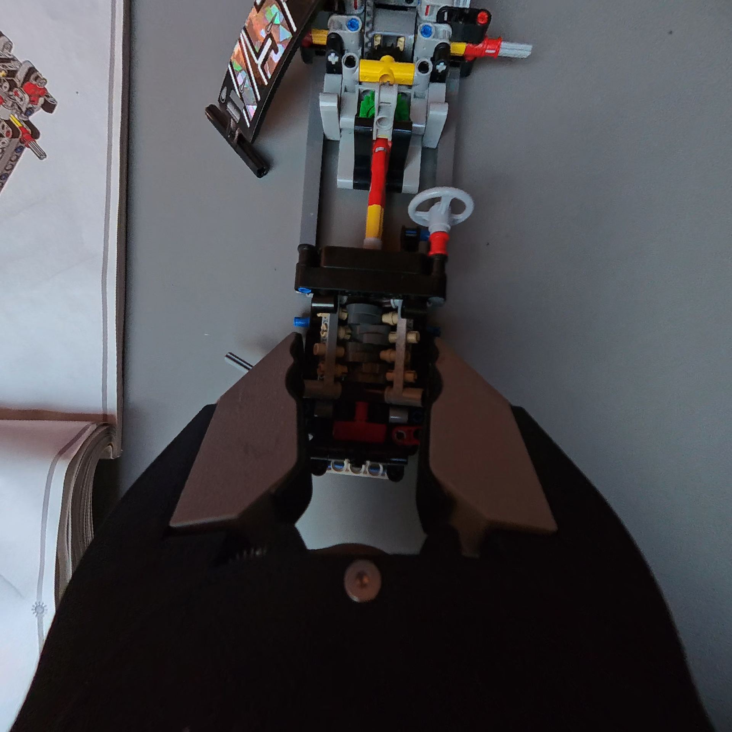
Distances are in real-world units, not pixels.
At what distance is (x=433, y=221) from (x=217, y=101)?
5.46 inches

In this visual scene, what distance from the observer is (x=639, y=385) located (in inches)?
6.24

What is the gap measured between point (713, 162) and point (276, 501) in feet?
0.861

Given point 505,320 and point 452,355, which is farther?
point 505,320

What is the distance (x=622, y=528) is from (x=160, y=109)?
249 millimetres

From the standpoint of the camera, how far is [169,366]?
0.156 m

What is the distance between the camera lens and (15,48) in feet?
0.510

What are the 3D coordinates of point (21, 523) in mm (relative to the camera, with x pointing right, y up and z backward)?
(-141, -64, -125)

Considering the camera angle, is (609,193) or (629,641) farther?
(609,193)

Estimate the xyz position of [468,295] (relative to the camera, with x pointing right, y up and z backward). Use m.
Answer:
(0.053, 0.036, -0.159)

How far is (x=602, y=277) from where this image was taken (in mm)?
160

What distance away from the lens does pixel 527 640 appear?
0.044 m

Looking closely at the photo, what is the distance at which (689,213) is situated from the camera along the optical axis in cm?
16.1

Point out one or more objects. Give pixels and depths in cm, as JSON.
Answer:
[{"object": "open instruction booklet", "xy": [55, 237], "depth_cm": 15.3}, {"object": "small grey axle", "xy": [236, 361], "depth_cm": 15.3}, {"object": "grey table", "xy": [594, 277], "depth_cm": 16.0}, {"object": "light grey steering wheel", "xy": [440, 206], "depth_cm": 11.6}, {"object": "curved black panel", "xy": [257, 67], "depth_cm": 13.1}]

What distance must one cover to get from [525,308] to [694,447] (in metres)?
0.112

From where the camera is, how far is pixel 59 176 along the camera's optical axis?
0.505 feet

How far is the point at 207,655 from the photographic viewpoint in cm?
4.2

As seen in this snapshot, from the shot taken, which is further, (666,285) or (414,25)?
(666,285)
